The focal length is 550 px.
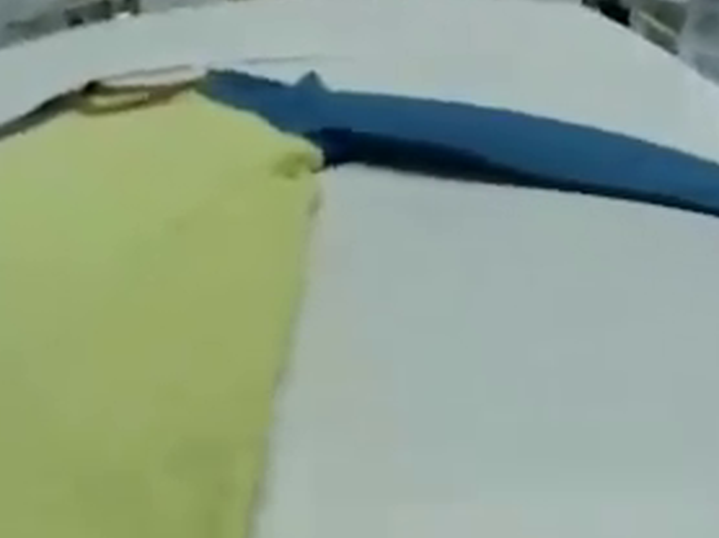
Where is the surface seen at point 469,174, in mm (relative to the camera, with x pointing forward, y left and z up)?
(292, -61, 51)

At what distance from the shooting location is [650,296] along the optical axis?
205mm

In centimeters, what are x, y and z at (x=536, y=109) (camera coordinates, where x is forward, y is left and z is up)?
(38.5, -13.7, 11.9)

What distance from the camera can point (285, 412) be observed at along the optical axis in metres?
0.156

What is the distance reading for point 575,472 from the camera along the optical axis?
0.139 m

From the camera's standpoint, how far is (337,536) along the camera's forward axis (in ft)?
0.403

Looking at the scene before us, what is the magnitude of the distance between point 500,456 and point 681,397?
7.4 centimetres

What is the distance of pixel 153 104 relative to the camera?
41.5cm

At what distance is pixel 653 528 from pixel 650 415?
0.041m

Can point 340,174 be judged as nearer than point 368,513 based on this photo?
No

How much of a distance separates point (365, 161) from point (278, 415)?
0.184m

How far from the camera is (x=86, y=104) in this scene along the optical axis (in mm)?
440

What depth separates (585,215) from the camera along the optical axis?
10.08 inches

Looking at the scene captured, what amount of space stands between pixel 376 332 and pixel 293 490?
0.067 metres

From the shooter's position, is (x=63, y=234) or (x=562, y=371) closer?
(x=562, y=371)

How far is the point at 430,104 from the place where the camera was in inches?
14.77

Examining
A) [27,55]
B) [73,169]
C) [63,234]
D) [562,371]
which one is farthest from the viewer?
[27,55]

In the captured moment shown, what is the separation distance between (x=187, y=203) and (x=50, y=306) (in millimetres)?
92

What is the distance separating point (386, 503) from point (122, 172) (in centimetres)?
25.8

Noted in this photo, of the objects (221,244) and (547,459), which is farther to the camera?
(221,244)

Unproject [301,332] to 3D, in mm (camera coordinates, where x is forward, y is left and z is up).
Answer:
(186, 20, -22)

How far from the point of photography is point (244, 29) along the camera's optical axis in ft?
2.301

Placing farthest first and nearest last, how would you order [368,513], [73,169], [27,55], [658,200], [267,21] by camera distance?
[27,55] → [267,21] → [73,169] → [658,200] → [368,513]
